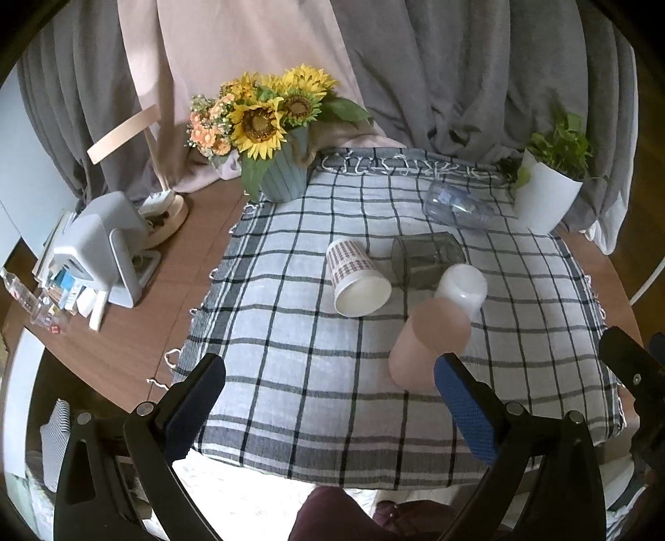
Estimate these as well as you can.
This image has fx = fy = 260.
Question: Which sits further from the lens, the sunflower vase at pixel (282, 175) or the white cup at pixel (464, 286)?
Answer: the sunflower vase

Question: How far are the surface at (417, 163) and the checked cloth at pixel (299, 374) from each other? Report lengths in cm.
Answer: 51.2 cm

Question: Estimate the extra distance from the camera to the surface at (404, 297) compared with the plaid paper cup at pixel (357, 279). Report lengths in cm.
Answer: 5.9 cm

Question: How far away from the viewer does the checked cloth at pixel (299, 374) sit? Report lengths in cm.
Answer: 29.7 cm

